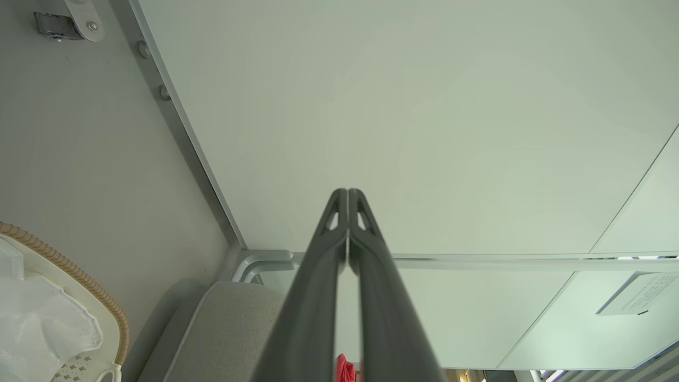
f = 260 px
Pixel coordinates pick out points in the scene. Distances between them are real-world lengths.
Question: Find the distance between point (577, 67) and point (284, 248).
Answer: approximately 890 mm

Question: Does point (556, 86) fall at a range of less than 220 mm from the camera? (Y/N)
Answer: N

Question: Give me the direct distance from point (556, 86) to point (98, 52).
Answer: approximately 888 mm

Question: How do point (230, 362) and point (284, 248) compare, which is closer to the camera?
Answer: point (230, 362)

